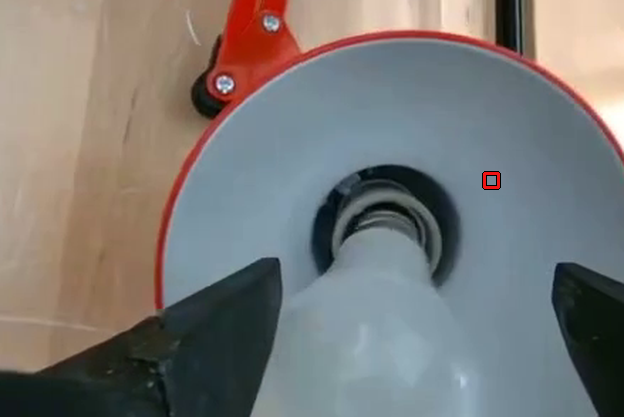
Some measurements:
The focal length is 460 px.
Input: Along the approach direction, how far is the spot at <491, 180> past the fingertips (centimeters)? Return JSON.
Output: {"result_cm": 4.9}
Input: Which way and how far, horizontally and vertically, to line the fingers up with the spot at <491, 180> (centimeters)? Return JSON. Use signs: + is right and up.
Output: {"right_cm": 2.6, "up_cm": 1.0}
